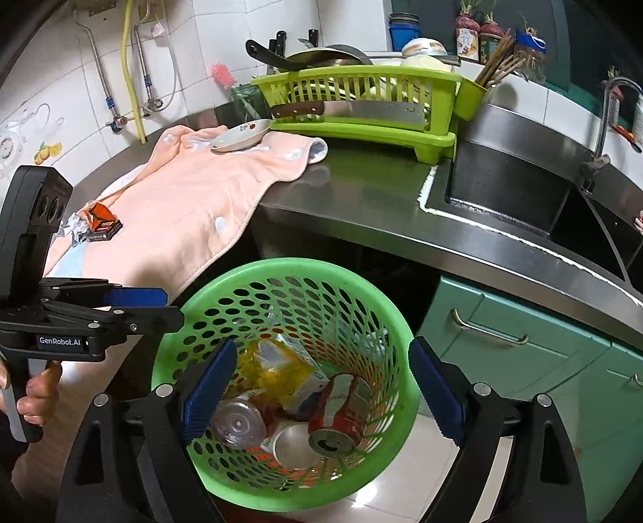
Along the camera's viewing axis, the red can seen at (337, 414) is 23.6 centimeters out.
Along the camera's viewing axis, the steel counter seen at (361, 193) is 33.3 centimeters out.
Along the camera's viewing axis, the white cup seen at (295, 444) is 25.0 centimeters out.
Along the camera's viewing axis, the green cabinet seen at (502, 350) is 29.2 centimeters out.
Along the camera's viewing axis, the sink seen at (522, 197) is 31.1 centimeters out.
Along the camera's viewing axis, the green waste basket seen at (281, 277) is 30.5 centimeters out.
